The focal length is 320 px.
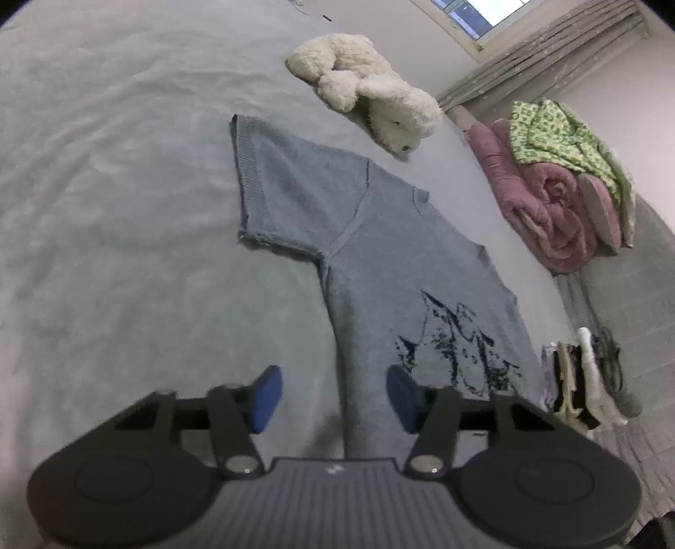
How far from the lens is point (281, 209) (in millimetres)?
235

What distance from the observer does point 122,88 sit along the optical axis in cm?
17.8

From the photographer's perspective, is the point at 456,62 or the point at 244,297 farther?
the point at 456,62

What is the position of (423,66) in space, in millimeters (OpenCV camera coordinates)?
(645, -1675, 1769)

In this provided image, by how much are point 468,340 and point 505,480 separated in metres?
0.322

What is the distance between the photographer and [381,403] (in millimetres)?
215

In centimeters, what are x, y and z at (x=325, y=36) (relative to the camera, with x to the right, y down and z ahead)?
(-1.7, -46.9, 42.2)

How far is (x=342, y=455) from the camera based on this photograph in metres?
0.178

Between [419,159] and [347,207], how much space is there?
1.154 feet

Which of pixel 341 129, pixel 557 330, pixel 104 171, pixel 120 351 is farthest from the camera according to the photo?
pixel 557 330

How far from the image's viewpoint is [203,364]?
0.494 ft

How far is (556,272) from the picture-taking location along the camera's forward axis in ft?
3.438

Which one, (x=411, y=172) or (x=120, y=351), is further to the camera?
(x=411, y=172)

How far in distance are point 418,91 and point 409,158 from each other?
0.430ft

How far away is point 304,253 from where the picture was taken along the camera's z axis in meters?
0.231

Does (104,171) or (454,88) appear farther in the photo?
(454,88)

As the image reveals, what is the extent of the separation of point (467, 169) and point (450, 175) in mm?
244

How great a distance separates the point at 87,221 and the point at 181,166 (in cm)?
8.3

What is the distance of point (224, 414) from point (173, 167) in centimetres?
18.3

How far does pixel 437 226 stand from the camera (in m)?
0.434

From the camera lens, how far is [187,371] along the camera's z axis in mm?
143

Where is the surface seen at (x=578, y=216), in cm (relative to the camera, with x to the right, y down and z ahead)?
(88.7, -29.9, 86.5)

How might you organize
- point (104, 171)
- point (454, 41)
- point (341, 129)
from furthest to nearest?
point (454, 41) > point (341, 129) > point (104, 171)
